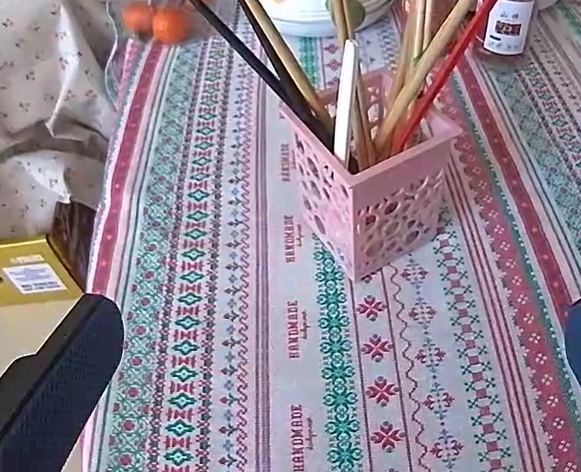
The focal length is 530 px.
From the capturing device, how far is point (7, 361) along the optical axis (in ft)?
2.20

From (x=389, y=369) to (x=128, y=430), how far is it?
0.16m

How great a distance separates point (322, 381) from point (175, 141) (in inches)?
9.52

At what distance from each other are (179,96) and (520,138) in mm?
310

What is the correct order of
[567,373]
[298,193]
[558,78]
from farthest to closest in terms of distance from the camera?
[558,78], [298,193], [567,373]

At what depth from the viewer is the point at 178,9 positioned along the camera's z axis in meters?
0.52

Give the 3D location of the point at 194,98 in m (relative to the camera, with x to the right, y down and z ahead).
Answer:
(-0.090, -0.123, 0.472)

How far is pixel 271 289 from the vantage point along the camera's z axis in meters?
0.35

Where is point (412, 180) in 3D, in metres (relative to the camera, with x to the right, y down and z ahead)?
(0.070, -0.031, 0.297)

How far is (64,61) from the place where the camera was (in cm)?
58.4

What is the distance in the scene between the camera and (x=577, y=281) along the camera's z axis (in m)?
0.32

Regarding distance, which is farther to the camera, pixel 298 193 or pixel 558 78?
pixel 558 78

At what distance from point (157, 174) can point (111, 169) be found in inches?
1.71

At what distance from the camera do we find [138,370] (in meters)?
0.32

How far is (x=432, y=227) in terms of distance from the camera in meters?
0.35

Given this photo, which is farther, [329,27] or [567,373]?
[329,27]

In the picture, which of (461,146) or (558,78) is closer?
(461,146)

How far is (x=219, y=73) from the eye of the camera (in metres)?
0.49

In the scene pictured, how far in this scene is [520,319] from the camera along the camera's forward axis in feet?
1.03

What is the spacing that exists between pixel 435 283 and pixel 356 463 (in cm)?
13.0

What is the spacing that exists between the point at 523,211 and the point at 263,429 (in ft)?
0.79

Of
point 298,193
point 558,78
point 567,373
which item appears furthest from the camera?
point 558,78

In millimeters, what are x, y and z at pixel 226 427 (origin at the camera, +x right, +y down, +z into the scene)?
(-39, 112, 294)
